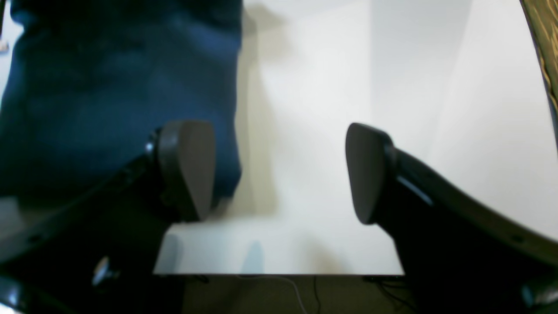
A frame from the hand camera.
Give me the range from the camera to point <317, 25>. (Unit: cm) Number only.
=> 24.0
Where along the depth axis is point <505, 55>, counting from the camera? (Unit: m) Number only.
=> 0.280
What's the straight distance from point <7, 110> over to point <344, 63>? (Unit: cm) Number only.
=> 27.8
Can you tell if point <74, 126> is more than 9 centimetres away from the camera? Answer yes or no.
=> Yes.
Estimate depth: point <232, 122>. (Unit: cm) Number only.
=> 20.3
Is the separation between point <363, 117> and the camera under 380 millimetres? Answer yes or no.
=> Yes.
